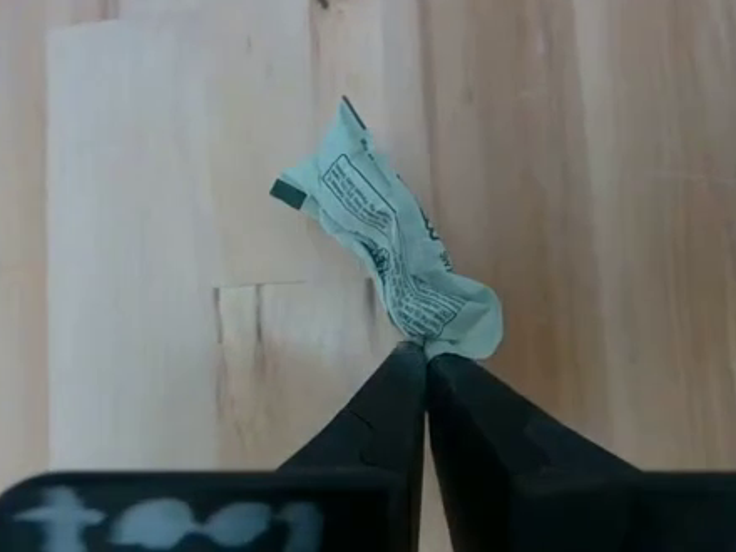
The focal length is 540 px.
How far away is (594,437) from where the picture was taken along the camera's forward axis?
0.371 ft

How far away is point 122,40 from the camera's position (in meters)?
0.14

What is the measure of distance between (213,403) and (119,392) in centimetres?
2.4

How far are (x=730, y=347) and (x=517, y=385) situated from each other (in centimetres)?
4.4

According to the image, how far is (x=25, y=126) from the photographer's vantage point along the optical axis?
14.0 cm

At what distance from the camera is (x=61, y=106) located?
139mm

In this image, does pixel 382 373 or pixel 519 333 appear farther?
pixel 519 333

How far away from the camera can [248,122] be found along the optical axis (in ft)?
0.43

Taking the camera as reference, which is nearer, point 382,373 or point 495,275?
point 382,373

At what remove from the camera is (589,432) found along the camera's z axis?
4.46 inches

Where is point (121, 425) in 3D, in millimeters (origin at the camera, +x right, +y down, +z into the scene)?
(-59, 36, 130)

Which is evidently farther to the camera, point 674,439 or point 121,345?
point 121,345

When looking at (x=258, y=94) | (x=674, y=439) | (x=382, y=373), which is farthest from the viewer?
(x=258, y=94)

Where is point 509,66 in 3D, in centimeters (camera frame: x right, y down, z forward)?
(3.2, -4.8, 12.2)

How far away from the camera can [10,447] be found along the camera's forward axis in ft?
0.44

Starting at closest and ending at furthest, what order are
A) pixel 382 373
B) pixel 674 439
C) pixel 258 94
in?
pixel 382 373 < pixel 674 439 < pixel 258 94

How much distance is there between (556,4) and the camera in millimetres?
121

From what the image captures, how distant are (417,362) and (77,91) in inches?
4.42

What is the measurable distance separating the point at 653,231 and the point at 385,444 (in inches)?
3.23

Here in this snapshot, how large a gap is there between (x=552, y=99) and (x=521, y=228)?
0.03 metres

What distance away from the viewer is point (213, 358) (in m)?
0.13

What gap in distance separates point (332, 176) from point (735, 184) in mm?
86

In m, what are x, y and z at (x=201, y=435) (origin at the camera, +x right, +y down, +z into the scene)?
(-0.039, 0.037, 0.127)
